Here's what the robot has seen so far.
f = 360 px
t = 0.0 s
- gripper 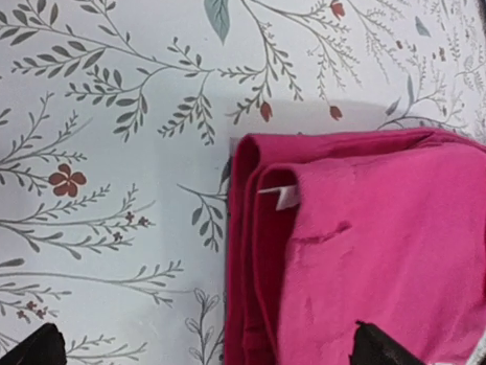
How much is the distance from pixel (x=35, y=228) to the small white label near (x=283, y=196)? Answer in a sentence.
The straight-line distance between pixel (x=35, y=228) and the small white label near (x=283, y=196) is 11.1 cm.
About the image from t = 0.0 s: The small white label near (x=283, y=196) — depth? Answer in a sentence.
The scene depth at the small white label near (x=283, y=196) is 16.8 cm.
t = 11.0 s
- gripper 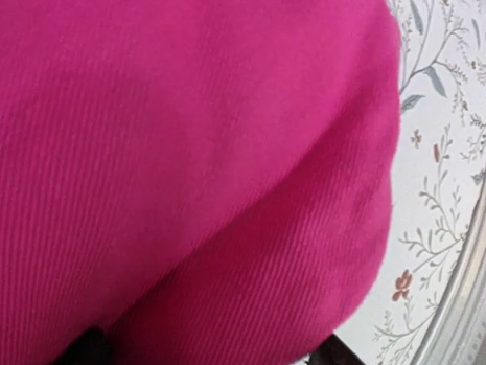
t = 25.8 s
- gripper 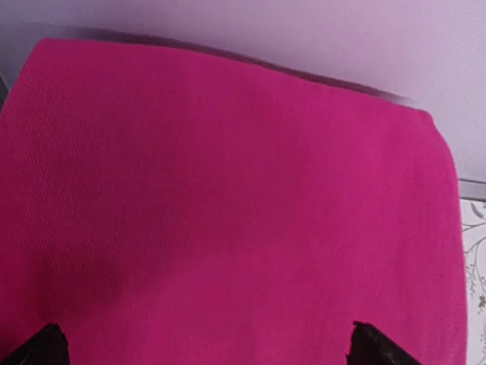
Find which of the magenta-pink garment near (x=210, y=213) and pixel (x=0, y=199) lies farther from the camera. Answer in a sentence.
Between the magenta-pink garment near (x=210, y=213) and pixel (x=0, y=199), the greater distance from the camera belongs to the magenta-pink garment near (x=210, y=213).
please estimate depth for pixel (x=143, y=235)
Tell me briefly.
The depth of pixel (x=143, y=235) is 14.1 cm.
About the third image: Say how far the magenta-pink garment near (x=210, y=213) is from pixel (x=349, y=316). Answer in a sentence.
The segment joining the magenta-pink garment near (x=210, y=213) and pixel (x=349, y=316) has a length of 8.4 cm.
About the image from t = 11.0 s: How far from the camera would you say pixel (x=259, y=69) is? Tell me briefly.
Pixel (x=259, y=69) appears at a camera distance of 10.6 cm.
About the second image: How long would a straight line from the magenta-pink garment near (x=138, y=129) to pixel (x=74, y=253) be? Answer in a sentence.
Between the magenta-pink garment near (x=138, y=129) and pixel (x=74, y=253), the distance is 3.4 cm.
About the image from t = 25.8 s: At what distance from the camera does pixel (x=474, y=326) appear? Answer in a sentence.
From where the picture was taken, pixel (x=474, y=326) is about 30.2 cm away.
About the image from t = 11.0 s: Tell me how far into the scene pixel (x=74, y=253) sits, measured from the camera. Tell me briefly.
Pixel (x=74, y=253) has a depth from the camera of 7.5 cm.
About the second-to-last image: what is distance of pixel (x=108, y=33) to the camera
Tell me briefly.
The scene depth at pixel (x=108, y=33) is 8.1 cm.
